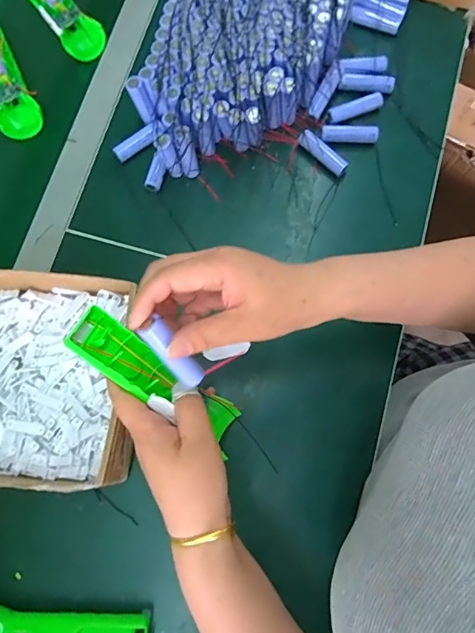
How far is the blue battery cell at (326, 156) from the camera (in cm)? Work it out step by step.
Edge pixels: (300, 134), (344, 172)
True span ~ 6.8 cm
Apparent span = sqrt((344 - 300)**2 + (172 - 134)**2) = 58 px
Focal length ~ 450 px
Distance = focal length * true span / apparent span = 450 * 6.8 / 58 = 52.8 cm
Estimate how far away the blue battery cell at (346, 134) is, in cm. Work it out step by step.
Edge pixels: (320, 133), (379, 135)
True span ~ 6.9 cm
Apparent span = sqrt((379 - 320)**2 + (135 - 133)**2) = 59 px
Distance = focal length * true span / apparent span = 450 * 6.9 / 59 = 52.6 cm
